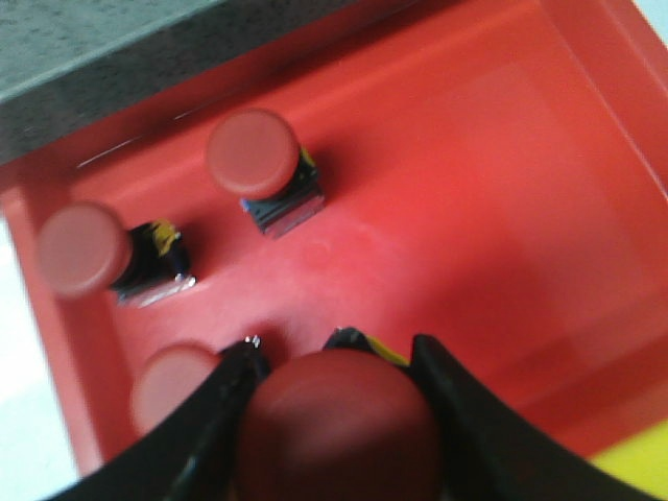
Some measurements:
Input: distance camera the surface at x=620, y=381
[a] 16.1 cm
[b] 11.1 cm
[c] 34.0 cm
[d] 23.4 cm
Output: d
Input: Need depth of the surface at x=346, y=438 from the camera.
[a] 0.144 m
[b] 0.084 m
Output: b
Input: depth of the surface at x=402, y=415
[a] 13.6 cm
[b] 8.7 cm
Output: b
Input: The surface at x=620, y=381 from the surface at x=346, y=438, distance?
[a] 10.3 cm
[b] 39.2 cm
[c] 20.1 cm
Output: c
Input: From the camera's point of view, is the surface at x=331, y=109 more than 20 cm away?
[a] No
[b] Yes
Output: b
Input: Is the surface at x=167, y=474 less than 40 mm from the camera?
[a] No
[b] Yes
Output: a
